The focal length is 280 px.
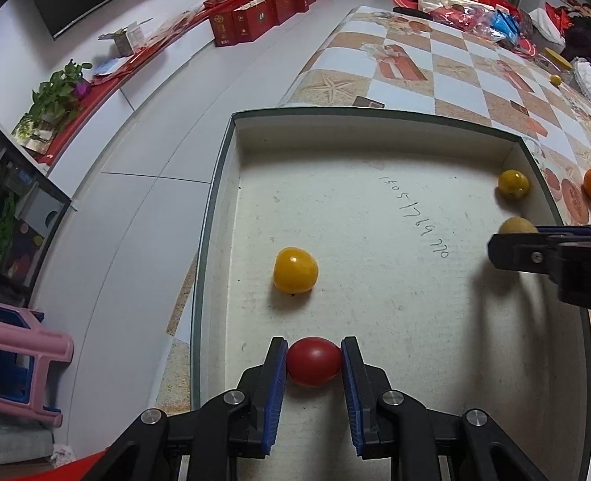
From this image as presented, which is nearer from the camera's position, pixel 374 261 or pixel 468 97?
pixel 374 261

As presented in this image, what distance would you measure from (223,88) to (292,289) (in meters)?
1.426

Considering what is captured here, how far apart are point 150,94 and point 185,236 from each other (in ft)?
3.261

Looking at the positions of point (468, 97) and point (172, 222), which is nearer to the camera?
point (468, 97)

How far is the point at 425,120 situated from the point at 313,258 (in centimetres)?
11.9

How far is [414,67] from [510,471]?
0.343m

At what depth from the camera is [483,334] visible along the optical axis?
0.387ft

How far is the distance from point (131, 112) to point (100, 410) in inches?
52.95

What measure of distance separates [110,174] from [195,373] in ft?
4.363

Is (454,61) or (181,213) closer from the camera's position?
(454,61)

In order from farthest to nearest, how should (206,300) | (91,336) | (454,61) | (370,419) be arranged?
(91,336)
(454,61)
(206,300)
(370,419)

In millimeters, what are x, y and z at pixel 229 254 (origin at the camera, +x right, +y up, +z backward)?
(-37, -7, -150)

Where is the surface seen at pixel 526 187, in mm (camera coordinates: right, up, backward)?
(158, 43, -140)

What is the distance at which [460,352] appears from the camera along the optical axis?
0.115 meters

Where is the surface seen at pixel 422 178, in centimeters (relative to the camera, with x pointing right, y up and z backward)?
(8.2, 4.3, -16.5)

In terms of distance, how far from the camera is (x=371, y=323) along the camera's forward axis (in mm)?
127

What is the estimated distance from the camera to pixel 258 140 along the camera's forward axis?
17.4cm

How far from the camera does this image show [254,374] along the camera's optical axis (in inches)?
3.53

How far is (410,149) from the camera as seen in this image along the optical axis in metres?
0.175

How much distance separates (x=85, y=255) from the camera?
2.900 ft

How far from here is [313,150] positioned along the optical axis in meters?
0.180

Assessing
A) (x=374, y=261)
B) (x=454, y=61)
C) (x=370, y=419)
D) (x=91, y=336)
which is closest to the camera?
(x=370, y=419)

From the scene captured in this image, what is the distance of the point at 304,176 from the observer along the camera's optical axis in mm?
171
